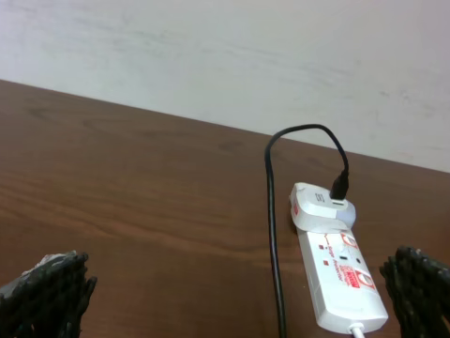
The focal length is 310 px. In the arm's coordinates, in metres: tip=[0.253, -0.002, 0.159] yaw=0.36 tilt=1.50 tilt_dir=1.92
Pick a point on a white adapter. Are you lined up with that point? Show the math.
White adapter: pixel (349, 306)
Going straight down, the gripper lands: below the image
Offset right in the image ≈ 0.130 m
Offset up in the image ≈ 0.111 m
Image right, in the arm's axes = (cos(yaw), sin(yaw)) = (cos(0.36), sin(0.36)) = (0.936, 0.352)
Image up, in the arm's axes = (-sin(yaw), cos(yaw)) = (-0.352, 0.936)
Move = offset right × image right + offset up × image up = 0.130 × (0.936, 0.352) + 0.111 × (-0.352, 0.936) = (0.083, 0.150) m
Target = tip + move = (0.253, -0.002) + (0.083, 0.150) = (0.336, 0.148) m
Length of the move = √(0.083² + 0.150²) = 0.171 m
Lined up (within 0.02 m)? 0.171 ≥ 0.02, so no
